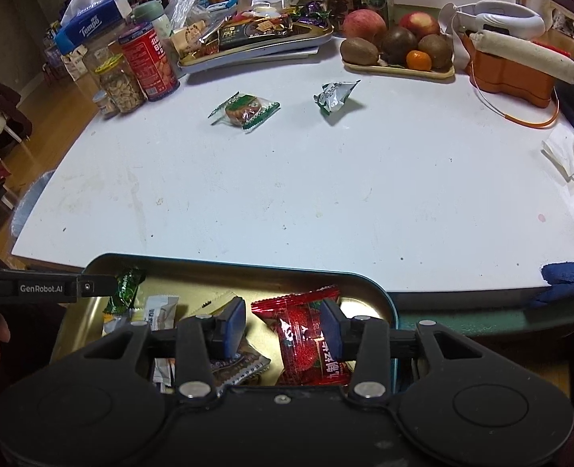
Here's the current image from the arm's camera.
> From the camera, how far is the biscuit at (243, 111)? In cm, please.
Around 37.8 cm.
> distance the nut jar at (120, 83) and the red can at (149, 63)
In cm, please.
Around 7.6 cm.
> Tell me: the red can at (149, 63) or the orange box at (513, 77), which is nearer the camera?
The orange box.
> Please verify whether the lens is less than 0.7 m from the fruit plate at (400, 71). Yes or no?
Yes.
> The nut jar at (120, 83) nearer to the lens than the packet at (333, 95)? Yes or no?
No.
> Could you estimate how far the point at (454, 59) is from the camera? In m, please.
Around 0.369 m.
